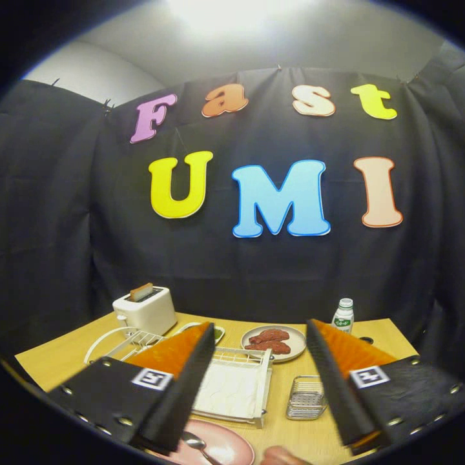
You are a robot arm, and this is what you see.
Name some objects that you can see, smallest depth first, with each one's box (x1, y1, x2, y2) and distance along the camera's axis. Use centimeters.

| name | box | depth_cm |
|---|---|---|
| white bottle | [331, 298, 354, 334] | 48.5 |
| metal wire basket | [105, 331, 166, 361] | 50.1 |
| white plate | [240, 325, 305, 363] | 58.0 |
| white toaster | [112, 286, 177, 336] | 58.9 |
| yellow letter | [291, 85, 335, 116] | 68.4 |
| blue letter | [232, 160, 331, 238] | 71.6 |
| yellow letter | [149, 151, 212, 218] | 80.7 |

